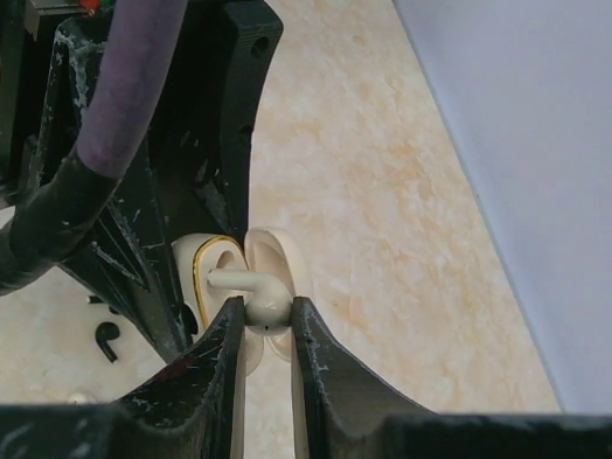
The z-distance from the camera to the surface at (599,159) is 56 cm.
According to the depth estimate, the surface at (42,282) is 37 cm from the camera.
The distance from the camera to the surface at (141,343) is 39 cm.
